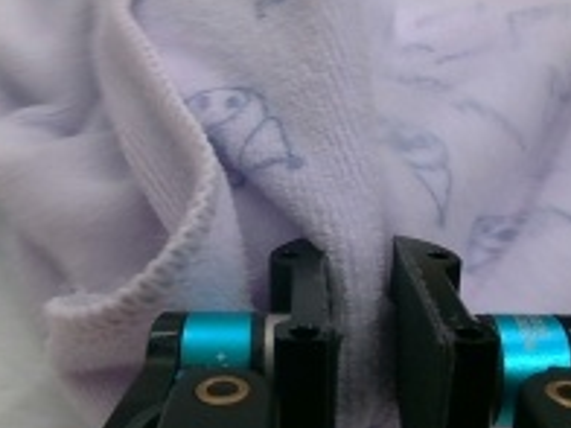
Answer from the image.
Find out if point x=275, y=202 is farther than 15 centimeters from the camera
no
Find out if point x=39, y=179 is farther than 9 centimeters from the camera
yes
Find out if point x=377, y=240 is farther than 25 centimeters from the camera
no
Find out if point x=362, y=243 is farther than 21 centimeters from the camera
no
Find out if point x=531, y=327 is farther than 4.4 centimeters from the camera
yes
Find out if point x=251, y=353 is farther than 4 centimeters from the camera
yes
